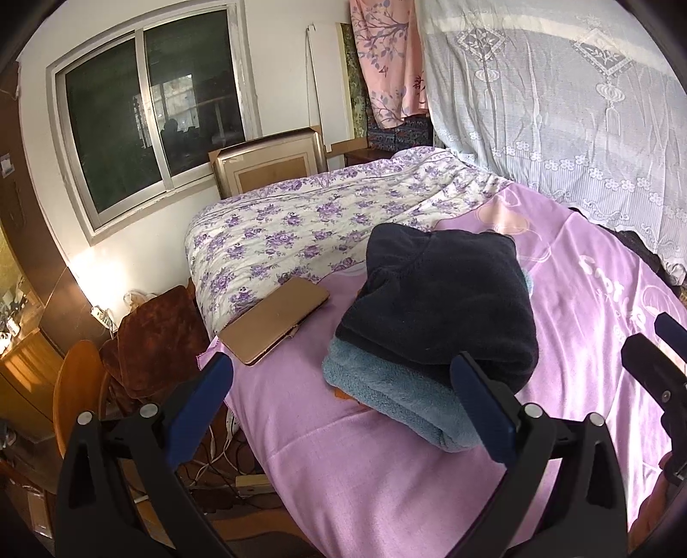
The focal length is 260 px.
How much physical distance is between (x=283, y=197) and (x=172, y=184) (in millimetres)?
971

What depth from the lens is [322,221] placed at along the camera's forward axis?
1.786ft

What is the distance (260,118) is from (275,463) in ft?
4.895

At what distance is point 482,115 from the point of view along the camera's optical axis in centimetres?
69.0

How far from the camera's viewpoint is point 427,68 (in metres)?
0.747

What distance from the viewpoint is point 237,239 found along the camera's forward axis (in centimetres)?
46.6

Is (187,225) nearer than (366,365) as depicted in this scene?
No

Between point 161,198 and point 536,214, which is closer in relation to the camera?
point 536,214

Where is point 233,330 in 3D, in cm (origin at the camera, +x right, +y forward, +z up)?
(-15.7, 35.6, -7.1)

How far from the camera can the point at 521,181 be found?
2.307 ft

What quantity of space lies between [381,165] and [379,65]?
0.810m

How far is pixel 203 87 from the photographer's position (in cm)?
96.3

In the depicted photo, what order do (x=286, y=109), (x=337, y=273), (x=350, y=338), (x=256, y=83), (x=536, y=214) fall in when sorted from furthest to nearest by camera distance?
(x=286, y=109) > (x=256, y=83) > (x=536, y=214) > (x=337, y=273) > (x=350, y=338)

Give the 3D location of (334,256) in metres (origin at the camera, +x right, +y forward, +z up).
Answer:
(-0.013, 0.482, 0.046)

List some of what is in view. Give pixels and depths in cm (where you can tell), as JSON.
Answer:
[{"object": "purple blanket", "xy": [344, 451], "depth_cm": 22.2}, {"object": "light blue fleece garment", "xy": [387, 386], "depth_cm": 19.3}, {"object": "dark navy fleece garment", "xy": [438, 301]}, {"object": "floral quilt", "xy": [309, 215], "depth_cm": 55.4}, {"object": "tan flat case", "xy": [275, 320], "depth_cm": 36.4}]

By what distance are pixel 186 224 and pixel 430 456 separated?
4.681ft

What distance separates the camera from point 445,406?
16.6cm

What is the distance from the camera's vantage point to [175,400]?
0.222 feet
